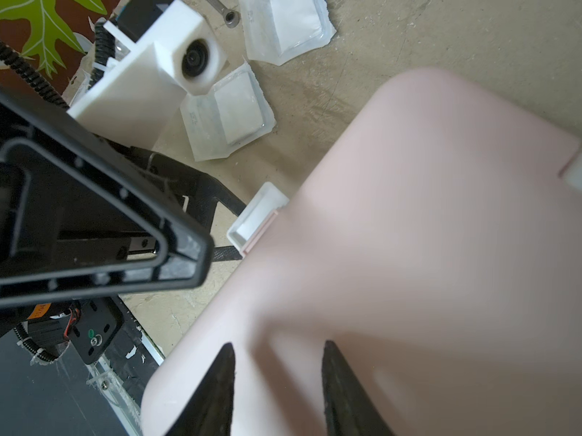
> What's the camera's distance to the pink lid at x=420, y=226 in cm?
9.7 cm or so.
> I'd like to know the distance between the pink lid at x=420, y=226 and the point at x=279, y=313. Report lengths in cm.
That's roughly 6.5 cm.
> distance camera the point at x=403, y=230
Report lengths in cm.
Close to 9.8 cm.
> Is the point at x=514, y=66 nearer the camera than the point at x=335, y=173, or is it the reverse?
The point at x=335, y=173.
> How much distance lies between the point at x=403, y=230 and the point at x=514, y=66, point to point in cm?
The distance is about 25.6 cm.
> Can you tell how far the point at x=122, y=35 is from the camera in cm?
The camera is 11.8 cm from the point at x=122, y=35.
> Does the point at x=557, y=413 appear deeper in the image than the point at x=160, y=325? True or false?
false
> Range to the point at x=279, y=313 in cm?
Roughly 10.4 cm.
